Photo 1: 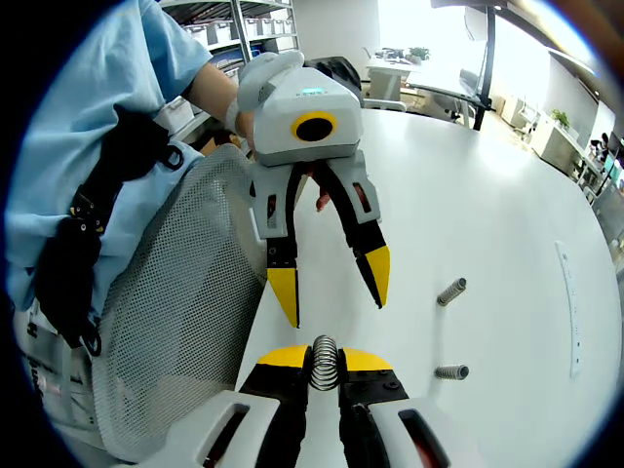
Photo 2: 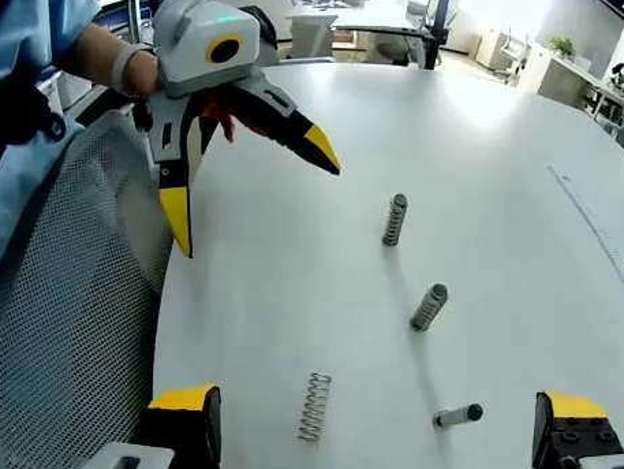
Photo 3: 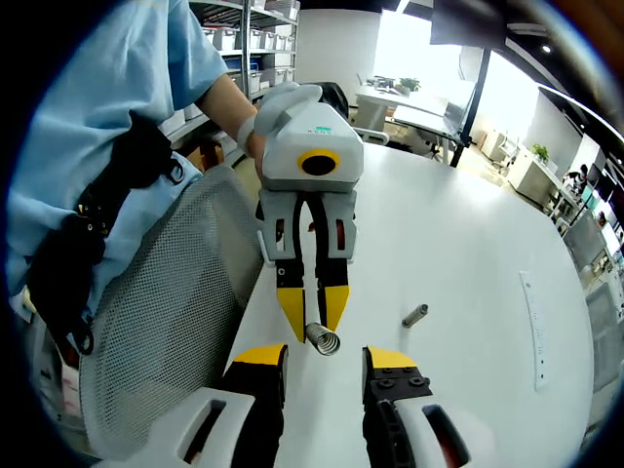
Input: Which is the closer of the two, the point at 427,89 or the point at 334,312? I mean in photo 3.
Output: The point at 334,312.
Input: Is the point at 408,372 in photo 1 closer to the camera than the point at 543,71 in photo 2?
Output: Yes.
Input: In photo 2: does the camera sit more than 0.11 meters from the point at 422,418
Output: Yes.
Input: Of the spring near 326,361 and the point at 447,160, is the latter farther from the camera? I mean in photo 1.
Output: Yes.
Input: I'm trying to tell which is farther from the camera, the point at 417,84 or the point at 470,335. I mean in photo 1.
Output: The point at 417,84.
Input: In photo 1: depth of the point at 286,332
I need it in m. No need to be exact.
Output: About 0.23 meters.
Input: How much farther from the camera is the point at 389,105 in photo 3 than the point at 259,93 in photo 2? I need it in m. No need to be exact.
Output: 1.41 meters.
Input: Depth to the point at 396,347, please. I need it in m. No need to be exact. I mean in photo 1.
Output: About 0.21 meters.
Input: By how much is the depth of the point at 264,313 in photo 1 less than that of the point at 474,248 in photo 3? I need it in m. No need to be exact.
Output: 0.12 meters.
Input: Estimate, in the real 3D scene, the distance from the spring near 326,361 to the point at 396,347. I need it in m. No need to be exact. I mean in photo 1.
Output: About 0.15 meters.
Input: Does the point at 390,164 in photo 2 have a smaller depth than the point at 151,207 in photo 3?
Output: No.
